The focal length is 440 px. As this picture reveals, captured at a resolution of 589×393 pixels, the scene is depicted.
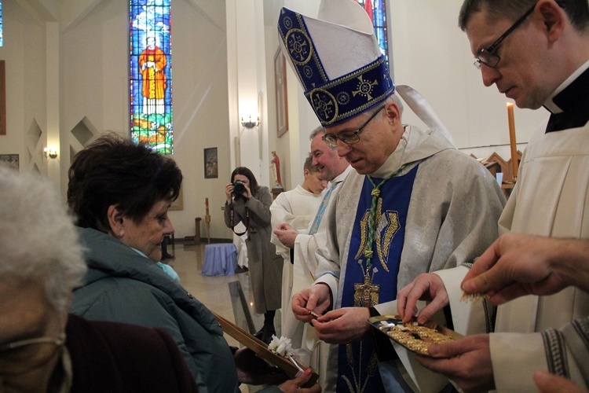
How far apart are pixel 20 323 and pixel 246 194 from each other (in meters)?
4.41

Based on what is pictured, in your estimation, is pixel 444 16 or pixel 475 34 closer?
pixel 475 34

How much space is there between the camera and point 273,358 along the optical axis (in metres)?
1.58

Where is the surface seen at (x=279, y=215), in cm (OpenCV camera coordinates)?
(-15, 19, 429)

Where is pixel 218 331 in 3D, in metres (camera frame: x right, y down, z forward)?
(-0.24, 0.42, 1.39)

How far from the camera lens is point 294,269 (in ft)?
9.52

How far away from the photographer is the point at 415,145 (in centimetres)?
188

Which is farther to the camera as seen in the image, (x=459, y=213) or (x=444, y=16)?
(x=444, y=16)

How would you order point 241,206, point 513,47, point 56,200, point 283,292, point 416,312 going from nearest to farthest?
point 56,200 < point 513,47 < point 416,312 < point 283,292 < point 241,206

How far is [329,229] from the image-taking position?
2152 mm

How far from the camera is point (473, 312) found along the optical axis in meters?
1.45

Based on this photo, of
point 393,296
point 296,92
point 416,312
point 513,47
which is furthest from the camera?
point 296,92

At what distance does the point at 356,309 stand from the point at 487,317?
0.43m

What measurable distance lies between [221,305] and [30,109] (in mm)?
11374

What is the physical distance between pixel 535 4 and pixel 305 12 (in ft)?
25.2

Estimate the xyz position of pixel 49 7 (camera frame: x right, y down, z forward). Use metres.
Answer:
(-7.14, -5.49, 12.88)

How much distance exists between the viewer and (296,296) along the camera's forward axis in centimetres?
179

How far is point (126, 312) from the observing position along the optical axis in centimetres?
114

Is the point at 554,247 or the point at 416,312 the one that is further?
the point at 416,312

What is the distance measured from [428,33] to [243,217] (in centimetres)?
717

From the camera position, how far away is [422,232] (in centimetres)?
169

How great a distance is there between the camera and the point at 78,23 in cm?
1424

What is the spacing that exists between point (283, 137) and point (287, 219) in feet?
19.4
